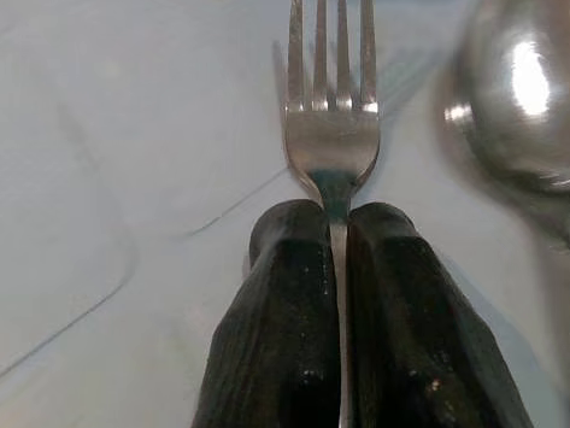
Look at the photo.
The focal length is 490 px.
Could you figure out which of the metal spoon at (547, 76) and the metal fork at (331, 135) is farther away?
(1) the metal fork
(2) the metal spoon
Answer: 1
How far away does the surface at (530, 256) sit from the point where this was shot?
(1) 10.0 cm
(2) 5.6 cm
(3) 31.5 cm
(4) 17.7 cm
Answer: 1
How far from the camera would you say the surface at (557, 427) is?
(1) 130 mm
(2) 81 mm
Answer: 2
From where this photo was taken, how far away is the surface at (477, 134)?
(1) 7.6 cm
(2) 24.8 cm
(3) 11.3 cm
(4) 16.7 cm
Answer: 3
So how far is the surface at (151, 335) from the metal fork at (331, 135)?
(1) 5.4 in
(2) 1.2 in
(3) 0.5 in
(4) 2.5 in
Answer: 4
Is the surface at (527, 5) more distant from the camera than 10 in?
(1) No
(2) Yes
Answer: 1
